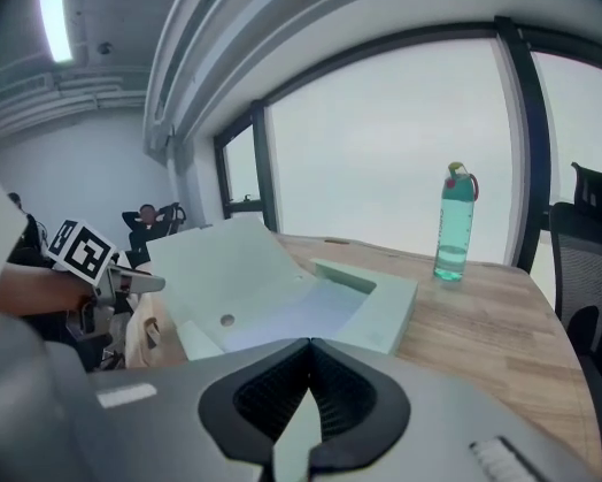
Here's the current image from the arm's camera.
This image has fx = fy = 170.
* **the spot at pixel (161, 244) depth (cm):** 34.7
* **the spot at pixel (313, 109) depth (cm):** 99.4
* **the spot at pixel (361, 140) depth (cm):** 85.1
* **the spot at pixel (187, 245) depth (cm):** 37.6
* **the spot at pixel (292, 163) depth (cm):** 125.2
* **the spot at pixel (195, 241) depth (cm):** 39.2
* **3D distance between the spot at pixel (361, 140) and the spot at pixel (410, 262) (cm):** 73.6
* **the spot at pixel (410, 262) depth (from camera) (cm):** 45.0
